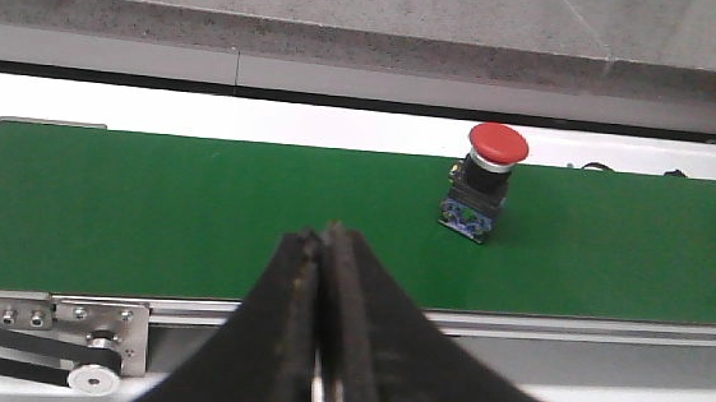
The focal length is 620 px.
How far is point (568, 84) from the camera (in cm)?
64.8
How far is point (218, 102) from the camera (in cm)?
62.8
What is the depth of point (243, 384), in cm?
6.8
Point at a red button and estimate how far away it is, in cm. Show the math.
Position in the image: (500, 144)
Endpoints: (472, 143), (526, 143)
Span in pixels = 526 − 472 = 54 px
Physical span ≈ 3.6 cm
Distance from the camera = focal length × physical span ÷ span in pixels = 620 × 3.6 ÷ 54 = 41.3 cm
